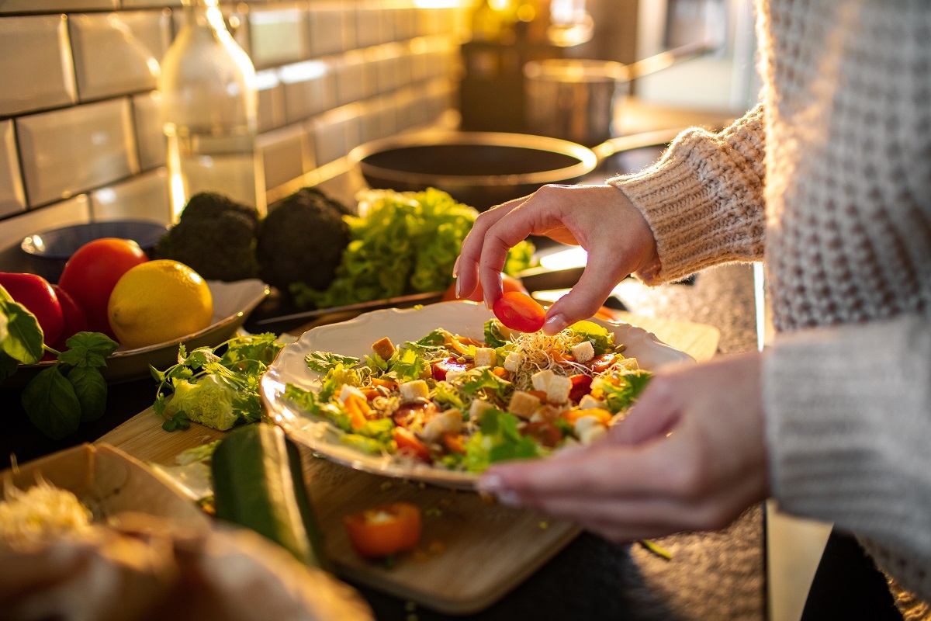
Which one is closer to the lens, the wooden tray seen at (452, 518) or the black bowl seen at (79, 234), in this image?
Pretty sure it's the wooden tray.
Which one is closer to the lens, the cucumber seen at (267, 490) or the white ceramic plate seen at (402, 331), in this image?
Pretty sure it's the cucumber.
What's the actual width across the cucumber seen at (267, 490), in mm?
Probably around 54 mm.
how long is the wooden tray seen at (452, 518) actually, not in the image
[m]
0.365 m.
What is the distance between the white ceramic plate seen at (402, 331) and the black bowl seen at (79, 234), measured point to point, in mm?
Around 299 mm, point to point.
